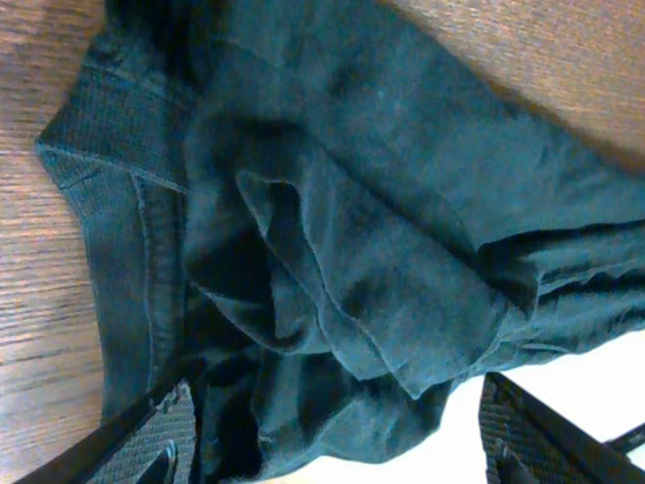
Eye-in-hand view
measured depth of the spot at (x=511, y=42) - 14.3 centimetres
depth to the spot at (x=161, y=82) - 10.1 centimetres
distance to the spot at (x=344, y=129) minus distance to the spot at (x=71, y=46) - 3.2 centimetres
farther one between the spot at (x=561, y=464) and the spot at (x=594, y=171) - The spot at (x=594, y=171)
direct distance the spot at (x=303, y=157)–the spot at (x=161, y=82) - 3.8 centimetres
